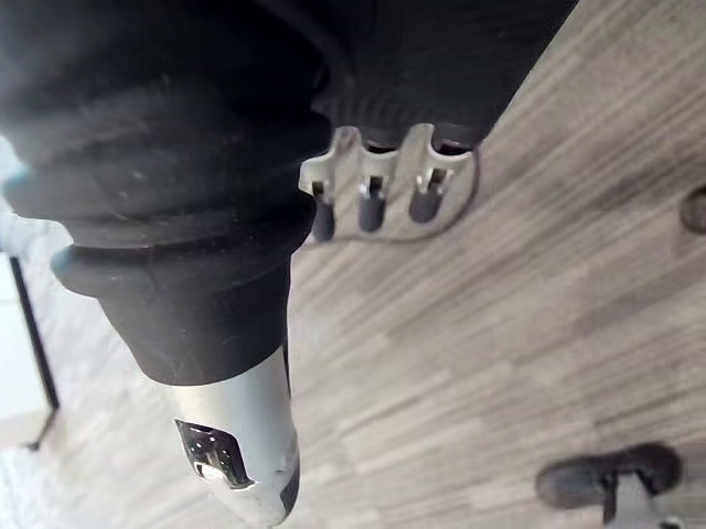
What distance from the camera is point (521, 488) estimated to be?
0.55m

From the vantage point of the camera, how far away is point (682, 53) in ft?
1.27

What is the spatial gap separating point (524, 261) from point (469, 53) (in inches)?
19.11

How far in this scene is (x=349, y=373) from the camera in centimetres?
74.5

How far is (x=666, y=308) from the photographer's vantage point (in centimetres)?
42.7

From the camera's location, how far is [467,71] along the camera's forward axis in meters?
0.10

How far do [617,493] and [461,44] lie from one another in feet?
2.02

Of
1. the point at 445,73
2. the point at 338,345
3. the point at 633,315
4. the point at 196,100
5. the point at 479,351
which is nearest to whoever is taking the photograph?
the point at 196,100

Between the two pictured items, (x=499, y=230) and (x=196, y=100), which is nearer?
(x=196, y=100)

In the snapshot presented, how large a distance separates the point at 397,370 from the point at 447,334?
134 mm

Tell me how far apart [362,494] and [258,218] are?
0.83 meters

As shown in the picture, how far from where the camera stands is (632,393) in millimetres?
455

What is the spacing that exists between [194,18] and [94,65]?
0.079 ft

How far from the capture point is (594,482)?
19.11 inches

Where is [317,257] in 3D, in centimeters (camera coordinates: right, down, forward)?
(-6.2, -4.9, 76.9)

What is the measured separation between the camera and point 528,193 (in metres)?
0.50

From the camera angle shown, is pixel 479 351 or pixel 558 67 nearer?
pixel 558 67

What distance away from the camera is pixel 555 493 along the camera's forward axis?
51.8 cm

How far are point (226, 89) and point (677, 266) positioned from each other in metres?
0.56

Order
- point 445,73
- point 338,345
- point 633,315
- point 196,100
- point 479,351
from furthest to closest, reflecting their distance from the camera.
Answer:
point 338,345, point 479,351, point 633,315, point 445,73, point 196,100

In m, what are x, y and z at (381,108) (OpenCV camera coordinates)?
(0.012, -0.057, 0.112)

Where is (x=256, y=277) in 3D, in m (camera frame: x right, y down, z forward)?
(-0.030, 0.000, 0.114)
